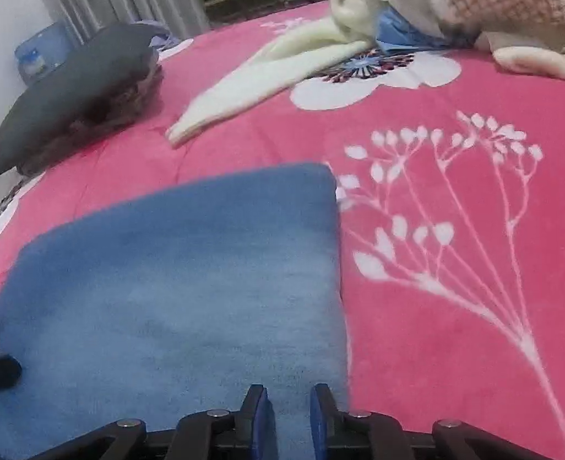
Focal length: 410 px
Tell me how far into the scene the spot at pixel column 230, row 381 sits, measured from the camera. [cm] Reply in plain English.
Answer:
14 cm or so.
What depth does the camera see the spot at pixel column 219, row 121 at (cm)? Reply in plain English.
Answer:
About 43 cm from the camera.
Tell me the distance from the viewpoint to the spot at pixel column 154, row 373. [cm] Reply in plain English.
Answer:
Estimated at 15 cm.
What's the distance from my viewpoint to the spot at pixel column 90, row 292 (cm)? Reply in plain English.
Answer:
Maybe 21 cm.
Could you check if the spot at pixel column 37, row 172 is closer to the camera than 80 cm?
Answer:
yes
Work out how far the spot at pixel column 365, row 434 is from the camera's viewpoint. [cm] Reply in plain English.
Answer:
Close to 9 cm.
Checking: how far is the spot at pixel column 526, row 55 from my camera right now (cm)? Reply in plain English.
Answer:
Somewhere near 34 cm.
